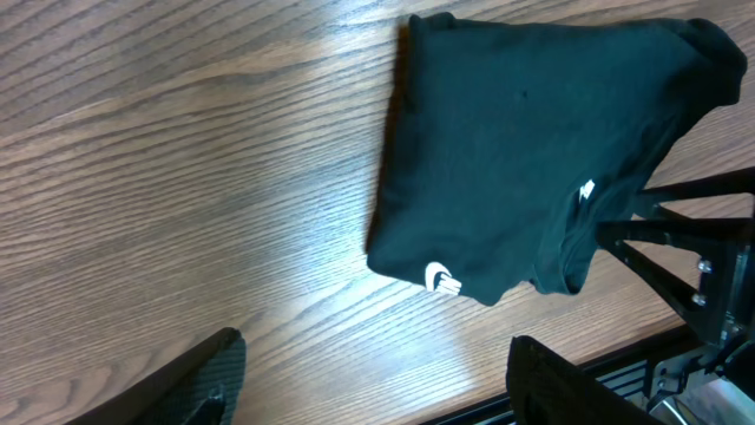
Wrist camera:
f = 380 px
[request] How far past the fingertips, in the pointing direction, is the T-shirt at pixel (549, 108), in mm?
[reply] Roughly 153 mm.
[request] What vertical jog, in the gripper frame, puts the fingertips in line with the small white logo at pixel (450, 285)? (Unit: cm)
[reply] Go 8.8 cm down.
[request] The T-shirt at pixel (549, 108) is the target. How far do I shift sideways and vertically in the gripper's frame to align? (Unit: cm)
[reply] It's 9.8 cm right and 3.0 cm up in the gripper's frame.
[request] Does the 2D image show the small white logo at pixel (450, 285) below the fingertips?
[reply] No.
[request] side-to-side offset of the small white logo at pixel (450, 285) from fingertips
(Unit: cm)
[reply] My estimate is 4.9 cm right.
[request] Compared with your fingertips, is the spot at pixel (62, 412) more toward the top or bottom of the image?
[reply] The spot at pixel (62, 412) is nearer the bottom of the image than the fingertips.
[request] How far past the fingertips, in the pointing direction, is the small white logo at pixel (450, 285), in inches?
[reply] Approximately 5.7 in.
